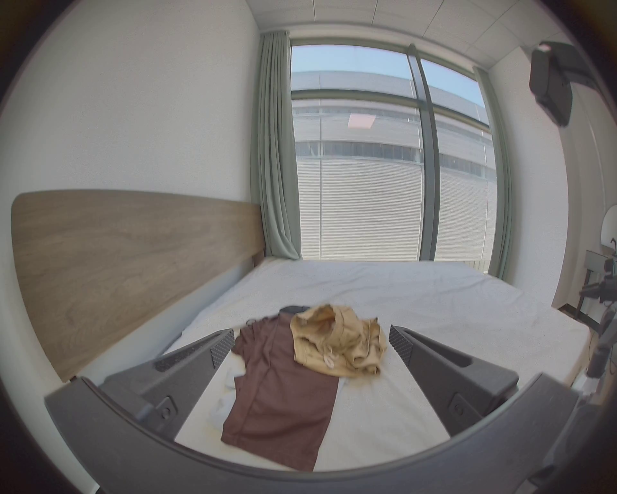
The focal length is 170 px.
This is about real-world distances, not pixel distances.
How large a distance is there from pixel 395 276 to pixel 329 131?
1.397 metres

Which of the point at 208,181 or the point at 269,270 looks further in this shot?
the point at 269,270

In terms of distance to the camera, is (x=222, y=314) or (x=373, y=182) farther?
(x=373, y=182)

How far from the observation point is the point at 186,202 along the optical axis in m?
0.570

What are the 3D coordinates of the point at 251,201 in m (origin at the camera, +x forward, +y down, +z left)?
(1.367, -0.392, 0.493)

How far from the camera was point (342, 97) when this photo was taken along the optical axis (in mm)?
1282

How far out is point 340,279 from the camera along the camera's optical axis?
101.4 cm

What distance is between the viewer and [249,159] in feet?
4.205

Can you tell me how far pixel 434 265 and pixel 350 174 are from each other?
112.6 cm

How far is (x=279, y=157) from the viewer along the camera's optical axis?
1.285 meters

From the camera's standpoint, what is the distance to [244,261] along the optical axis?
114.7 cm

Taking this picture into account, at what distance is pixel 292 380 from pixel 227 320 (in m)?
0.367

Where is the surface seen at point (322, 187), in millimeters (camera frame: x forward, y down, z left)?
(1477, -554, -130)

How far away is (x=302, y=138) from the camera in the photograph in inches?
55.46

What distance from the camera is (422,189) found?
4.720 feet

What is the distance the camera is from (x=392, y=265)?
1298 millimetres

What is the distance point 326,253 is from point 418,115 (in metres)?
1.818

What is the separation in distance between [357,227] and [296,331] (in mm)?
1246

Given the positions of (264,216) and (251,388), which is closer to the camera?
(251,388)

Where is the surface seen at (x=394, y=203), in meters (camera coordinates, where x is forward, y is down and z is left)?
(1.480, -0.426, -0.838)

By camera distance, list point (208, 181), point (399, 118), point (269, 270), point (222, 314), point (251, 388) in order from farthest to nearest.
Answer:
point (399, 118)
point (269, 270)
point (208, 181)
point (222, 314)
point (251, 388)

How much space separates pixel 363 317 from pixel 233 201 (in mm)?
954

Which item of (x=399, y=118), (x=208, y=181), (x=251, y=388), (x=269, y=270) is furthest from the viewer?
(x=399, y=118)
